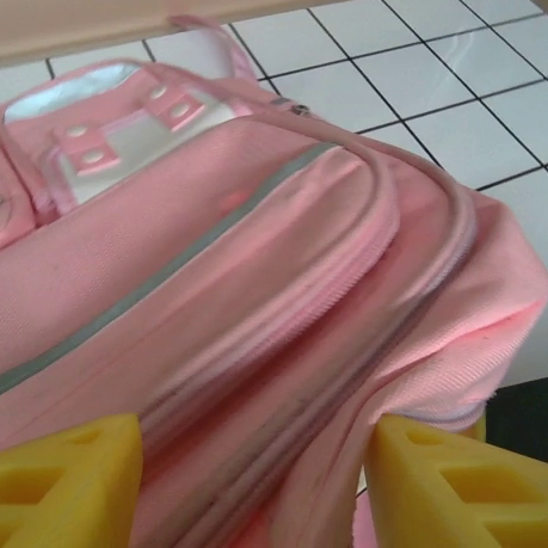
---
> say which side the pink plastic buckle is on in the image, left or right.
Left.
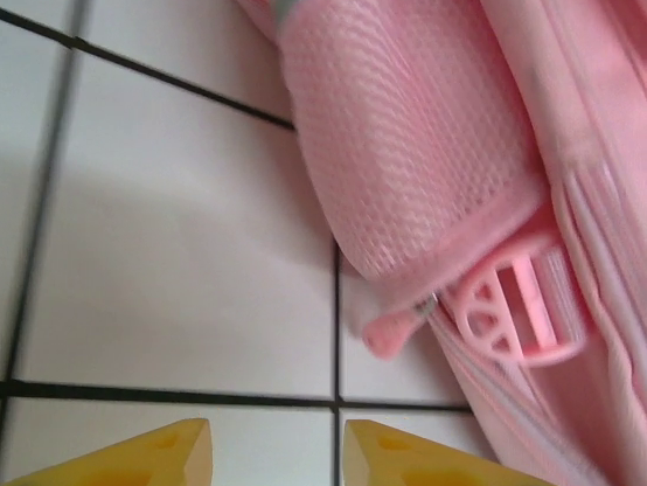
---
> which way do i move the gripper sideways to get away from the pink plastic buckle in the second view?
Left.
